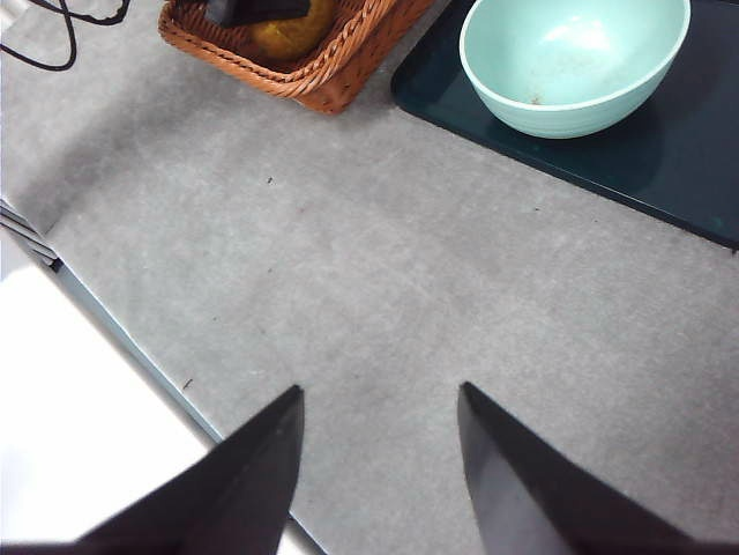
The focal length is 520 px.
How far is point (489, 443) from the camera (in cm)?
9.4
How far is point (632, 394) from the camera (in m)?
0.260
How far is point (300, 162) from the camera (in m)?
0.393
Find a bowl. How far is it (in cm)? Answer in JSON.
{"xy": [573, 58], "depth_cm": 34.5}
